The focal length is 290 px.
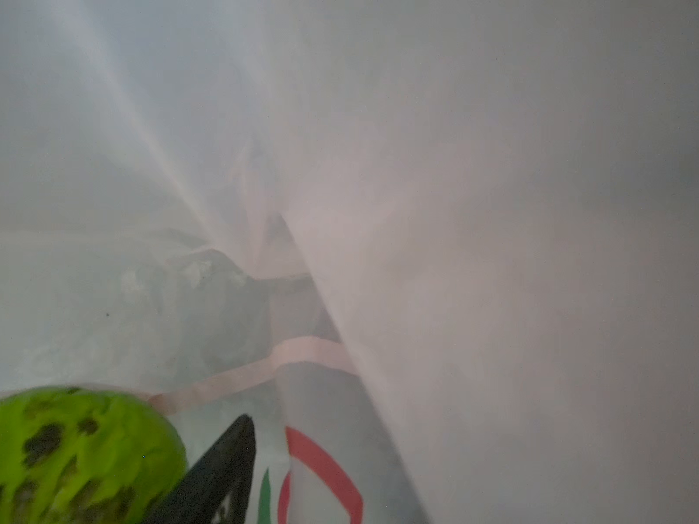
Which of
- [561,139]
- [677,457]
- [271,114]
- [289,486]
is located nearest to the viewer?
[677,457]

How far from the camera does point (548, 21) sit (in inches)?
4.86

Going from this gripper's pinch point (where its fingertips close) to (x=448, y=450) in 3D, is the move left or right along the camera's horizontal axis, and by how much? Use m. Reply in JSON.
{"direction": "right", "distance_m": 0.037}

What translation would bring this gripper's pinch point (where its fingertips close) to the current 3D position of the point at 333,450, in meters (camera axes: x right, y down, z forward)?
(-0.008, 0.030, 0.039)

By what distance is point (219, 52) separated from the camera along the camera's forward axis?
0.767 ft

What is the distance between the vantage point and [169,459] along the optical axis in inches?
3.32

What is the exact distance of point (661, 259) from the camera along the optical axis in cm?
9.4

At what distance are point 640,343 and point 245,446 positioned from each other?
0.418 ft

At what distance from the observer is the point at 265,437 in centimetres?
15.0

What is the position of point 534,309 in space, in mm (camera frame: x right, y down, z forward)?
(69, 17, 108)

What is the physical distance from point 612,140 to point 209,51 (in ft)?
0.906

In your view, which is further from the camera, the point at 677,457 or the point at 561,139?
the point at 561,139

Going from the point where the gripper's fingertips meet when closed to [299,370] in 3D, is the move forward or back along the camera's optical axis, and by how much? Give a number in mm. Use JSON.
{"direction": "forward", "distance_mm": 54}

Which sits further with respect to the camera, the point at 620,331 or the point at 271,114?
the point at 271,114

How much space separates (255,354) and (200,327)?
48 millimetres

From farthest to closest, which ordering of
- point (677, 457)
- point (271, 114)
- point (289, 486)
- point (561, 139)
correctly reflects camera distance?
point (271, 114)
point (289, 486)
point (561, 139)
point (677, 457)

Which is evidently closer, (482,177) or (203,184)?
(482,177)

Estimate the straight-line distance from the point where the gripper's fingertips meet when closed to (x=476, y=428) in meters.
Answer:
0.050

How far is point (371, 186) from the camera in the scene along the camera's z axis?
149mm

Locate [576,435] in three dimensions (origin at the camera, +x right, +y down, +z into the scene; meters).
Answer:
(0.076, 0.054, 0.096)

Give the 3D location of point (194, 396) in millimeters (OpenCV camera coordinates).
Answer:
(-92, 75, 177)

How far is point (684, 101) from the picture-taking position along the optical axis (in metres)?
0.099

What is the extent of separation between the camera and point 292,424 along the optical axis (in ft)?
0.475

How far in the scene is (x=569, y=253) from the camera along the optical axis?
0.106 metres

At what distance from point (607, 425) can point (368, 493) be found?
0.301 ft

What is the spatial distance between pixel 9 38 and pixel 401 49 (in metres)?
0.423

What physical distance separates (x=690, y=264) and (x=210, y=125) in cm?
26.7
